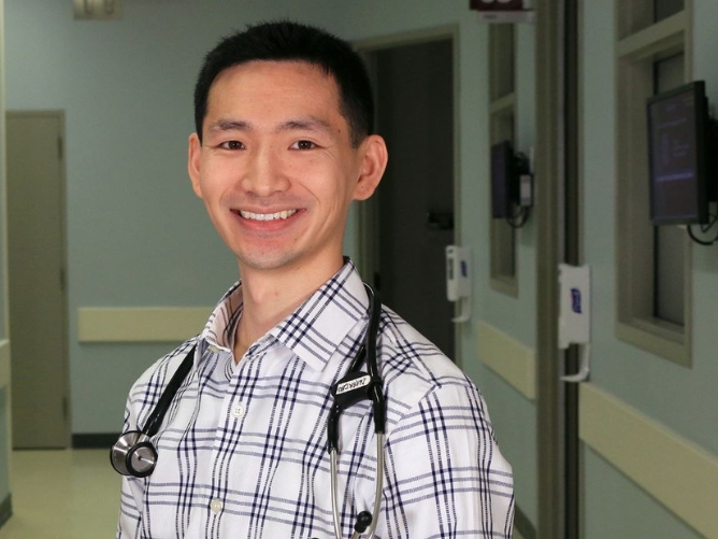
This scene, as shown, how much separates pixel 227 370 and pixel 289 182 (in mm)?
245

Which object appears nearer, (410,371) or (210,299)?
(410,371)

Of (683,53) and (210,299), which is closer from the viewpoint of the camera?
(683,53)

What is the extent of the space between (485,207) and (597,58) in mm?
2142

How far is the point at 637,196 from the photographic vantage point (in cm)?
355

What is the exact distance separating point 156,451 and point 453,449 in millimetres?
380

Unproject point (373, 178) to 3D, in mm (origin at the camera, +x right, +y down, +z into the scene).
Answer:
(18, -114, 1427)

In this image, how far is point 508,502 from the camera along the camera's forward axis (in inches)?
47.2

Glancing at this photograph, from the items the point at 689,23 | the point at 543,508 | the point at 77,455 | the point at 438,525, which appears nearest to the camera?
the point at 438,525

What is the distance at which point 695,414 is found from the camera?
9.62 feet

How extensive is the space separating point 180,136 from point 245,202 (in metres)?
6.19

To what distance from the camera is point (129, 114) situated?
24.0 ft

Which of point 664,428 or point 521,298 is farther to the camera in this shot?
point 521,298

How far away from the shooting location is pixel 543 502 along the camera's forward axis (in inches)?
192

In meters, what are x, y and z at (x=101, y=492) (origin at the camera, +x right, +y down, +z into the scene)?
(-1.42, 1.22, 6.24)

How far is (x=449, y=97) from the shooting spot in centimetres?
801

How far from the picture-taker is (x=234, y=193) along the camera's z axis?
4.24 ft

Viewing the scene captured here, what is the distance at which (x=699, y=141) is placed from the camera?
2.64 metres

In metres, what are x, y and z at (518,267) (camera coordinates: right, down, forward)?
(0.73, -0.01, 5.19)

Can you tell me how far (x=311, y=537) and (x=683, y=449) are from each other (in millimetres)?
1977

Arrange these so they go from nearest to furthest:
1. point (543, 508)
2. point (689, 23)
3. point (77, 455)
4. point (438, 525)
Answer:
1. point (438, 525)
2. point (689, 23)
3. point (543, 508)
4. point (77, 455)

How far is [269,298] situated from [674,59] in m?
2.37

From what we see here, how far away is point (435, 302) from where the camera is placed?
7.98 meters
